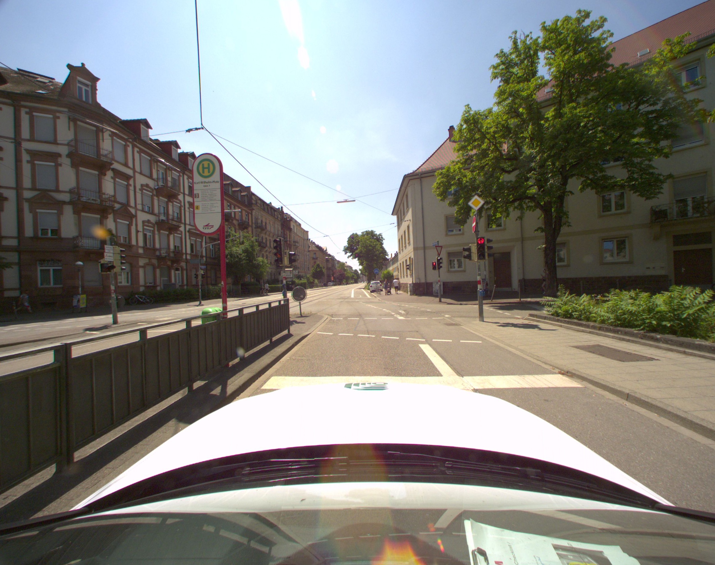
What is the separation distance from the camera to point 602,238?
1718 centimetres

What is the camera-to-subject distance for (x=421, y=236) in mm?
23048

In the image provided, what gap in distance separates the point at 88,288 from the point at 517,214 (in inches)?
1338

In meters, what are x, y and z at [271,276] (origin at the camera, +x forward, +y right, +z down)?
(60.83, -20.80, -0.90)

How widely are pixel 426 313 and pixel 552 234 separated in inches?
381

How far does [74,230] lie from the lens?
20912 mm

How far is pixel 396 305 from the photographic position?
54.3 feet

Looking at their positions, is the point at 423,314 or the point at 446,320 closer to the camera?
the point at 446,320

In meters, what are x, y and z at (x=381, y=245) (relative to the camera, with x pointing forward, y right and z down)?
(63.20, 4.45, -8.31)

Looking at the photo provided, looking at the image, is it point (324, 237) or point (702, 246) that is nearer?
point (702, 246)

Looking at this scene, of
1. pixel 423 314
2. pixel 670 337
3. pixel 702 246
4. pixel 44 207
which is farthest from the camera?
pixel 44 207

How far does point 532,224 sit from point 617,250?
5.05 meters

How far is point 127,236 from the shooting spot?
80.7 ft

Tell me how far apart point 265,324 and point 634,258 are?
21.5 metres

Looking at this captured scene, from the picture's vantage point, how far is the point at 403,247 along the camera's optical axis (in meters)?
29.2

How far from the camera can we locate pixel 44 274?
20635 millimetres

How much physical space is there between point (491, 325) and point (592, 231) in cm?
1454

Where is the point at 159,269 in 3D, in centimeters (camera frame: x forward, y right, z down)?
(2821, -2147, -113)

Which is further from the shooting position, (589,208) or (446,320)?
(589,208)

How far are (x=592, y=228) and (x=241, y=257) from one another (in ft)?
118

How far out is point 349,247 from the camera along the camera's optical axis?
2448 inches

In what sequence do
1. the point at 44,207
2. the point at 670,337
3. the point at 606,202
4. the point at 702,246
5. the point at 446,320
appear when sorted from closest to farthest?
the point at 670,337 → the point at 446,320 → the point at 702,246 → the point at 606,202 → the point at 44,207

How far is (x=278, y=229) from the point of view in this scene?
6627 centimetres
